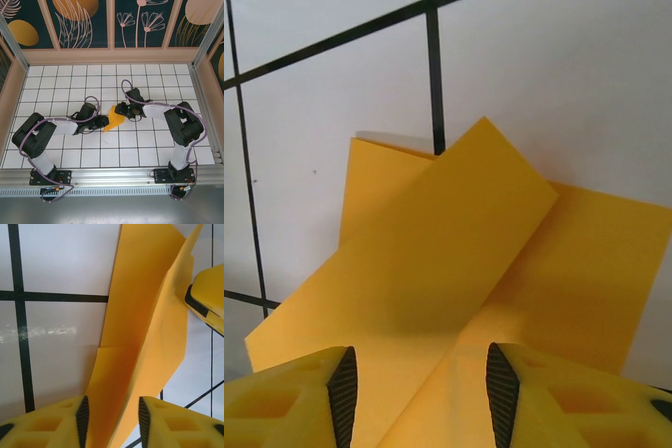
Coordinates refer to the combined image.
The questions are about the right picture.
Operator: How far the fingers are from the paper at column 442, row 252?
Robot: 29 millimetres
